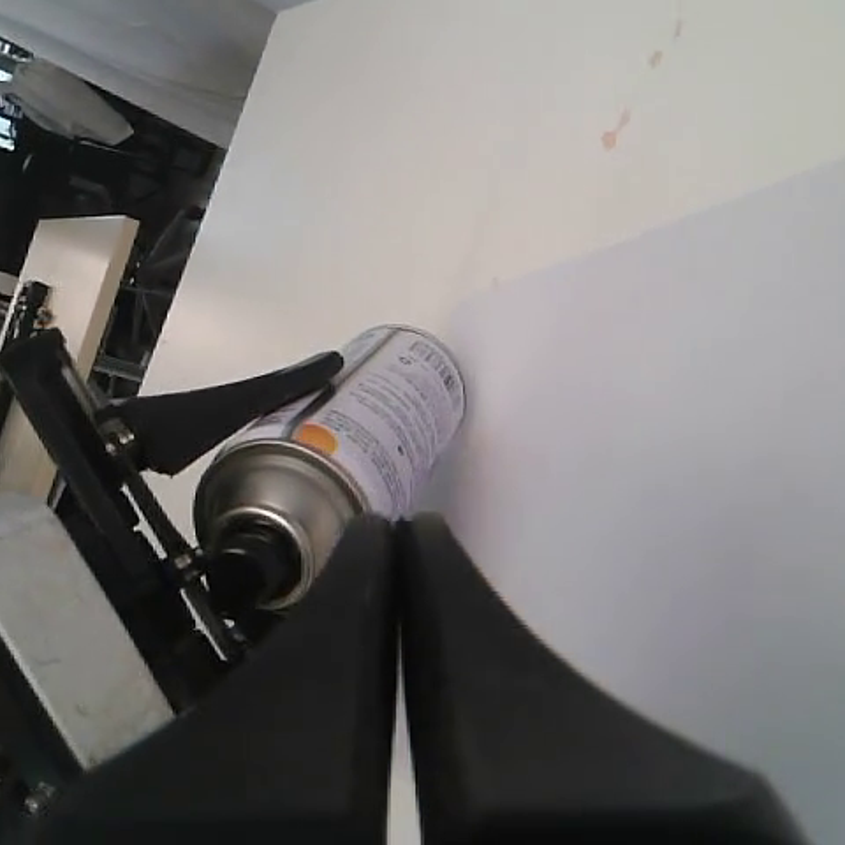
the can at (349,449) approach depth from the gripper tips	110mm
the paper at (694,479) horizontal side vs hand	right
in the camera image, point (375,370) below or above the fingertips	above
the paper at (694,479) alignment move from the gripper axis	88mm to the right; 38mm down
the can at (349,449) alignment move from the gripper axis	10mm to the left; 23mm down
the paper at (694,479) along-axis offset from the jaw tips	121mm
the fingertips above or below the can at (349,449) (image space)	below
